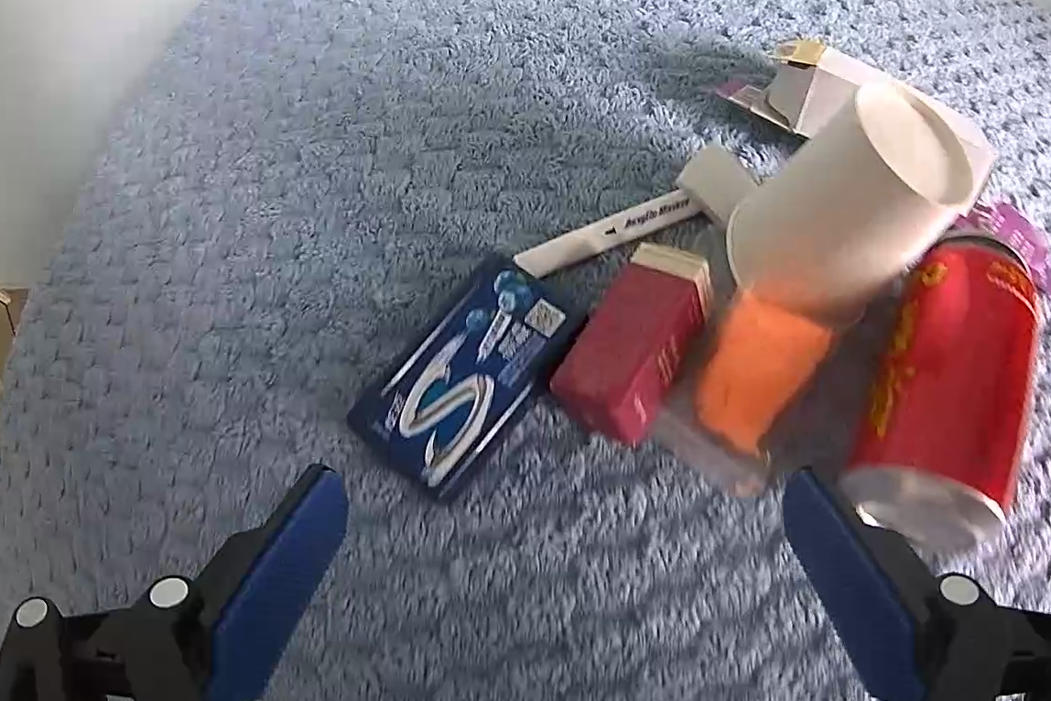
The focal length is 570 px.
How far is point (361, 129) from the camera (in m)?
0.303
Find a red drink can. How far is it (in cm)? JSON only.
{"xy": [941, 438], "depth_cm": 14.8}
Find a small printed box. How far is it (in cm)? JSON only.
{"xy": [438, 412], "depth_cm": 19.8}
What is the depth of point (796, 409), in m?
0.208
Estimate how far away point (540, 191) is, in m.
0.267
